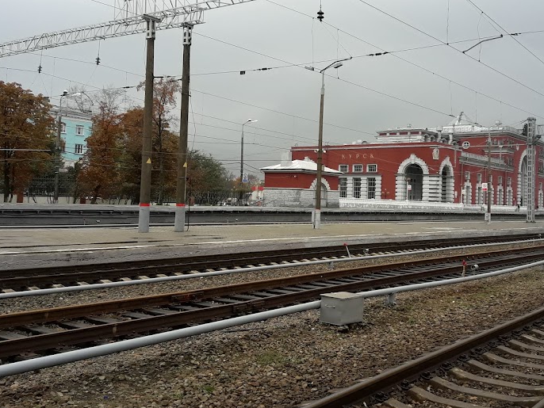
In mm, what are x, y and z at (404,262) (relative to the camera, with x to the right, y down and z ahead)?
(3591, 1590, 16274)

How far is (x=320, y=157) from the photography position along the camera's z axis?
1149 inches

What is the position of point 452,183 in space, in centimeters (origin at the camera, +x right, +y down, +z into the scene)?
(2183, -248, 7165)

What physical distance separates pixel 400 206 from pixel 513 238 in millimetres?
31643

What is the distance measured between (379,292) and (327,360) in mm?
3012

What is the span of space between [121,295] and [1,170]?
34.4 m

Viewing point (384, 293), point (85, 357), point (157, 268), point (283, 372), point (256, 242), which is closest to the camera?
point (85, 357)

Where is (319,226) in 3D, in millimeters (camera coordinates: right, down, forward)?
(2352, 1091, 29801)

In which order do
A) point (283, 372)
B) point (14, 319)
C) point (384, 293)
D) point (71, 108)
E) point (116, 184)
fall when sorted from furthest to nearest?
1. point (71, 108)
2. point (116, 184)
3. point (384, 293)
4. point (14, 319)
5. point (283, 372)

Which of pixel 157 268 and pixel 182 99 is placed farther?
pixel 182 99

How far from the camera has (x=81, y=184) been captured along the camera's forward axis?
156 ft

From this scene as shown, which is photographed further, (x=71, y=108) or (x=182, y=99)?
(x=71, y=108)

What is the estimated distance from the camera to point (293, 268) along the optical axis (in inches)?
634

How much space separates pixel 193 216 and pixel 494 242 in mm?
17035

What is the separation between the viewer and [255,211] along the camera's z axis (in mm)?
42027

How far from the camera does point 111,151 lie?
1833 inches

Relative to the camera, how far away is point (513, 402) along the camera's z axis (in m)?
5.67

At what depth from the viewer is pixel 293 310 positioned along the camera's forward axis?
7785 millimetres

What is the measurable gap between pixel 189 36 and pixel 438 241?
13601 mm

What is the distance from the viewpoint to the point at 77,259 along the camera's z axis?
15444 mm

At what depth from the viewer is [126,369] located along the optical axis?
668 centimetres

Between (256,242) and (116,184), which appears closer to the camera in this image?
(256,242)

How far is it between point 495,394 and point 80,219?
27.0 metres
